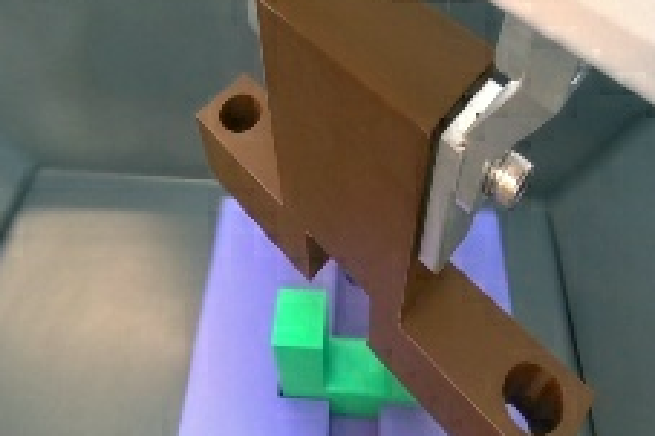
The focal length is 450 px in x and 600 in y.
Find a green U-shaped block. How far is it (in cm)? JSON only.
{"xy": [344, 373], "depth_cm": 30.1}
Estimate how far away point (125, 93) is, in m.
0.410
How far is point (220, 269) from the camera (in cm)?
34.9
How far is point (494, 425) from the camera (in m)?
0.145
